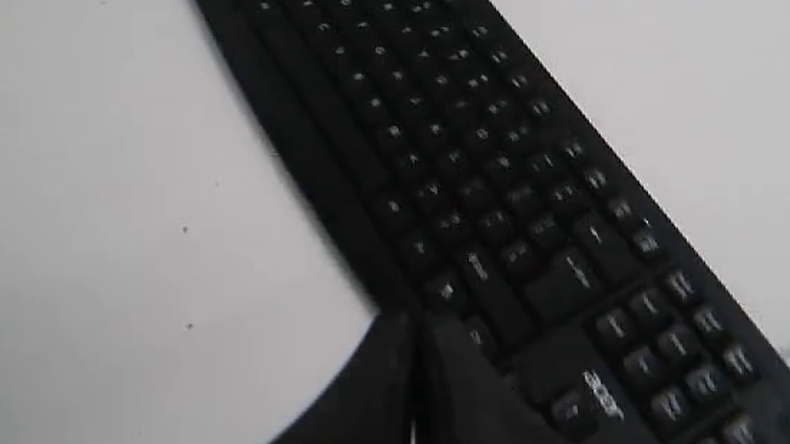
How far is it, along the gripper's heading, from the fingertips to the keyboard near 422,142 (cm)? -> Around 24.2cm forward.
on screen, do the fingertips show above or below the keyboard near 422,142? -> The fingertips appear below the keyboard near 422,142 in the photo.
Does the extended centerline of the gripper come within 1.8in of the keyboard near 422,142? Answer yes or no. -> yes
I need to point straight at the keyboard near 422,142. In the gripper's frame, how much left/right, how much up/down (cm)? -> Shift 0.9cm right and 2.3cm down.
